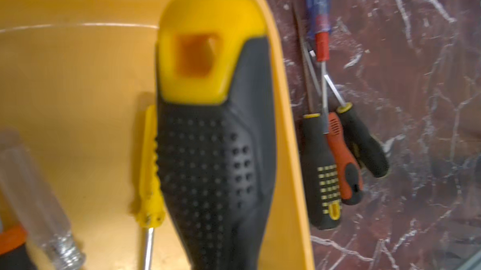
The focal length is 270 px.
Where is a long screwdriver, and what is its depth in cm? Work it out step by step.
Position in the image: (317, 159)
Edges: (297, 12), (327, 228)
Apparent size = √((327 − 297)² + (228 − 12)²) = 218 px
True size ≈ 18.2 cm
Depth = focal length × true size / apparent size = 270 × 18.2 / 218 = 22.5 cm
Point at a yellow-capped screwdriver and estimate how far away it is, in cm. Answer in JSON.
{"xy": [150, 216], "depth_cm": 15.7}
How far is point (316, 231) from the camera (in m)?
0.258
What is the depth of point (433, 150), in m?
0.385
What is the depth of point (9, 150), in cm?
12.4
